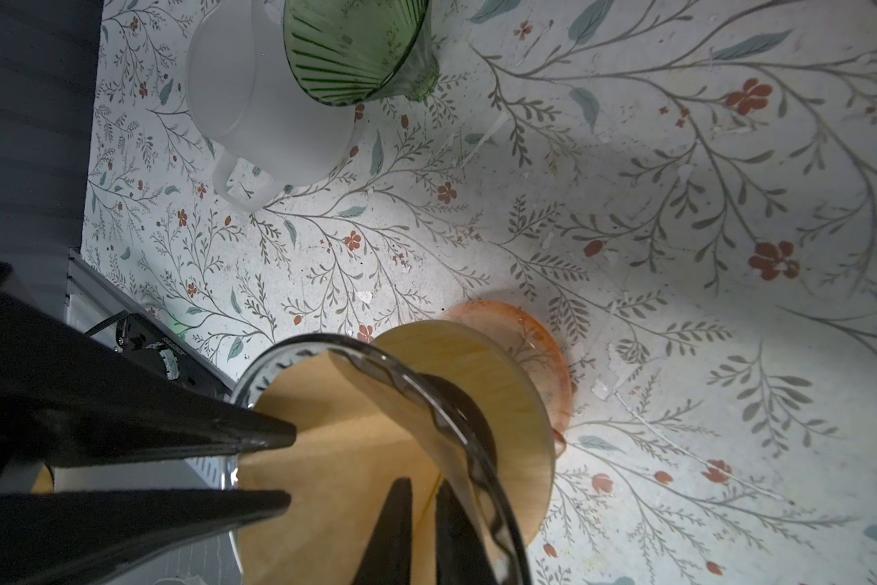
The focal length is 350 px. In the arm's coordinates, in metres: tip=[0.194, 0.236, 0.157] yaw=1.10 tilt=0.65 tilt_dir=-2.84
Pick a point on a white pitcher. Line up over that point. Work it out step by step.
White pitcher: pixel (252, 108)
Going straight down, the gripper lands at: (527, 378)
Offset right in the picture ≈ -0.149 m
Offset up in the picture ≈ 0.160 m
Picture right, in the arm's axes = (cos(yaw), sin(yaw)) = (cos(1.10), sin(1.10)) = (0.454, 0.891)
Picture up, in the arm's axes = (-sin(yaw), cos(yaw)) = (-0.891, 0.454)
Move = offset right × picture right + offset up × picture up = -0.149 × (0.454, 0.891) + 0.160 × (-0.891, 0.454) = (-0.210, -0.060) m
Goal = tip + move = (0.194, 0.236) + (-0.210, -0.060) = (-0.016, 0.176) m
Length of the move = √((-0.210)² + (-0.060)²) = 0.218 m
Lined up before the move (within 0.02 m)? 0.218 ≥ 0.02, so no
